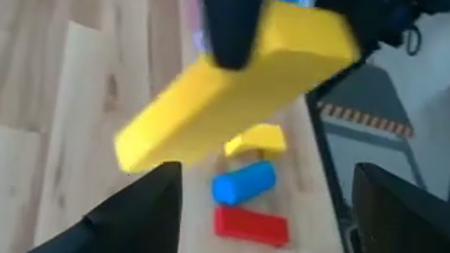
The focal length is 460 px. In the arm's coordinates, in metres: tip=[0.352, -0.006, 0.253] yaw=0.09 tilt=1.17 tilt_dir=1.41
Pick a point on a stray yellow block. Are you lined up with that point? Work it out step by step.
Stray yellow block: pixel (263, 139)
Where the gripper would land, going straight down: below the picture
Offset right in the picture ≈ 0.158 m
Offset up in the picture ≈ 0.245 m
Picture right, in the arm's axes = (cos(yaw), sin(yaw)) = (cos(0.09), sin(0.09)) = (0.996, 0.090)
Picture up, in the arm's axes = (-sin(yaw), cos(yaw)) = (-0.090, 0.996)
Move = offset right × picture right + offset up × picture up = 0.158 × (0.996, 0.090) + 0.245 × (-0.090, 0.996) = (0.135, 0.258) m
Goal = tip + move = (0.352, -0.006) + (0.135, 0.258) = (0.487, 0.252) m
Length of the move = √(0.135² + 0.258²) = 0.291 m
Lined up (within 0.02 m)? 0.291 ≥ 0.02, so no
